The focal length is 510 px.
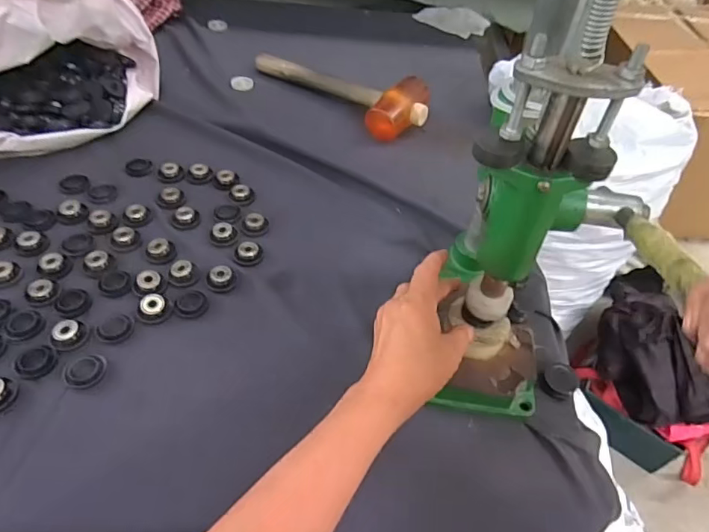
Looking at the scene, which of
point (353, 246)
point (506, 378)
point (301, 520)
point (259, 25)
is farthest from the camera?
point (259, 25)

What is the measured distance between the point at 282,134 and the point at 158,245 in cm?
25.1

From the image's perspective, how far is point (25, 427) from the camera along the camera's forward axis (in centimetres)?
42.6

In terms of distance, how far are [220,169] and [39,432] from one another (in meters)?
0.359

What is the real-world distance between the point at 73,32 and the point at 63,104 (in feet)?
0.298

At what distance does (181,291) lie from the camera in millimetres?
524

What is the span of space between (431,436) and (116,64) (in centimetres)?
67.1

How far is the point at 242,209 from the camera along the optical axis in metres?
0.616

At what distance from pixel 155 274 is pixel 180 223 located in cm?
8.5

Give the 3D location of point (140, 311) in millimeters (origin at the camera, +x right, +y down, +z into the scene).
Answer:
(-208, 44, 504)

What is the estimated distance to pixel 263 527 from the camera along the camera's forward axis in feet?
0.969

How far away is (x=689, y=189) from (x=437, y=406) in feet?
3.994

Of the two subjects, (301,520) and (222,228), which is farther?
(222,228)

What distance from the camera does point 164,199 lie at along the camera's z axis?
620 millimetres

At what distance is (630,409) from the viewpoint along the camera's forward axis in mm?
891

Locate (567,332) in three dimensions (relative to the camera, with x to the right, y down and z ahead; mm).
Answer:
(429, 133, 1003)

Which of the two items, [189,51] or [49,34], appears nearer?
[49,34]

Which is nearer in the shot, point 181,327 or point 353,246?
point 181,327

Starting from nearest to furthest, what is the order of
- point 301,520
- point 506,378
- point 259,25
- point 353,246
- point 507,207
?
point 301,520 → point 507,207 → point 506,378 → point 353,246 → point 259,25

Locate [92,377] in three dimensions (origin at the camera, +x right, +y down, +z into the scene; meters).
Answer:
(-0.232, 0.099, 0.457)

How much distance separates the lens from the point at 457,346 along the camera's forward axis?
0.407 meters

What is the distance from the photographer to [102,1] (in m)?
0.647

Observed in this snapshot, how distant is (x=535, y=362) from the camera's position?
46.5cm
